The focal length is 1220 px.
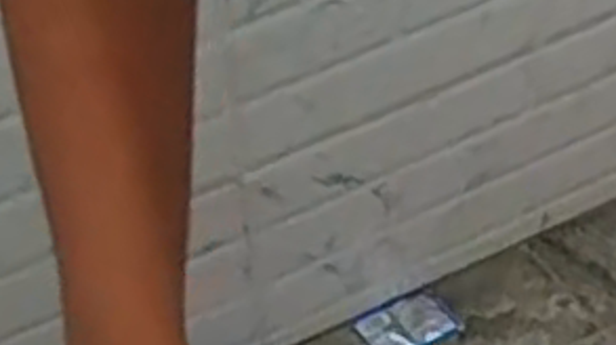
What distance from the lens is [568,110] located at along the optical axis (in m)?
1.165

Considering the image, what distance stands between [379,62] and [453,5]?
75 mm

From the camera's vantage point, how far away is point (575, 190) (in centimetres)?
125.5

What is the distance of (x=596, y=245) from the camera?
1275 mm

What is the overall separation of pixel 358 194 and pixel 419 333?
18.2cm

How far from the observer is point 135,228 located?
0.377m

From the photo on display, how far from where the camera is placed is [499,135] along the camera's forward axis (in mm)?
1141

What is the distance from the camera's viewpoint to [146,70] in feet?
1.243

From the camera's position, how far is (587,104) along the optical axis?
1171 millimetres

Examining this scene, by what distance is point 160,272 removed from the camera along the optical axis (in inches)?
14.98

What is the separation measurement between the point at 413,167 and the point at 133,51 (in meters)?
0.754

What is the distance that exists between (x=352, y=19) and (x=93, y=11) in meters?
0.608

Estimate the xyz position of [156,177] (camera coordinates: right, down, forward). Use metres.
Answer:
(-0.048, 0.002, 0.384)

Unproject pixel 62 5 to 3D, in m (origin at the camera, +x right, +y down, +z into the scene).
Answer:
(-0.074, -0.051, 0.366)

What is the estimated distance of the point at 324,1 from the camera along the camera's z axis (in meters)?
0.935

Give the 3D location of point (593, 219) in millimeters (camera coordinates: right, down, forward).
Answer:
(297, 50, 1294)
